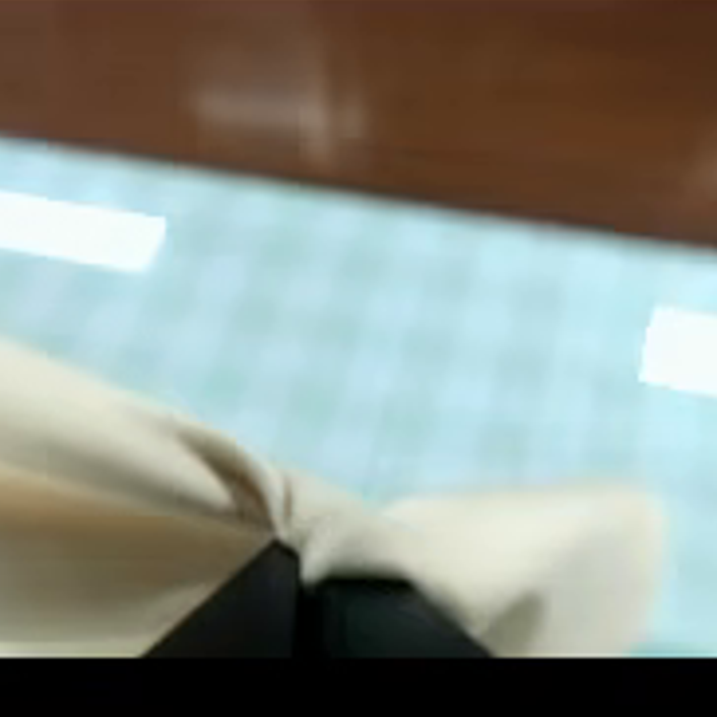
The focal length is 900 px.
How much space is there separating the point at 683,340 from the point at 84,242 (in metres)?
0.522

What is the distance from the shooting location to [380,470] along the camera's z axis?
0.687 metres

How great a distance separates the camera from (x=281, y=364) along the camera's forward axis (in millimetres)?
740

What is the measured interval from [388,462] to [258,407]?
11.5 centimetres

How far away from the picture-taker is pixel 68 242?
81.1 cm

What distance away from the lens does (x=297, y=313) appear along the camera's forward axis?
30.14 inches

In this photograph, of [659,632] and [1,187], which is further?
[1,187]

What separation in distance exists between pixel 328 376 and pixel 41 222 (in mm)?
317

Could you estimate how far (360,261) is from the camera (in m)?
0.791

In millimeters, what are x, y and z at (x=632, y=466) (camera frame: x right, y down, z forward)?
(202, 80, 680)

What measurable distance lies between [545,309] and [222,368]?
272 millimetres

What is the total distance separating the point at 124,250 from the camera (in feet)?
2.646

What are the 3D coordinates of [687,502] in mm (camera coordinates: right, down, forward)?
(236, 104, 665)

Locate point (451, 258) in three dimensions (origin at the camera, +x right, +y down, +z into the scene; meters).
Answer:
(0.080, -0.087, 0.790)

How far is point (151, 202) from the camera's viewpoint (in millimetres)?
835

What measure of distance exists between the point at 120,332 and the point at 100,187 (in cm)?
16.9

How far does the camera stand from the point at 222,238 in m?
0.810

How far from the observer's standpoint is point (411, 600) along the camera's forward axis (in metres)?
0.152

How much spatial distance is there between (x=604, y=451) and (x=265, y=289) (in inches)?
12.12
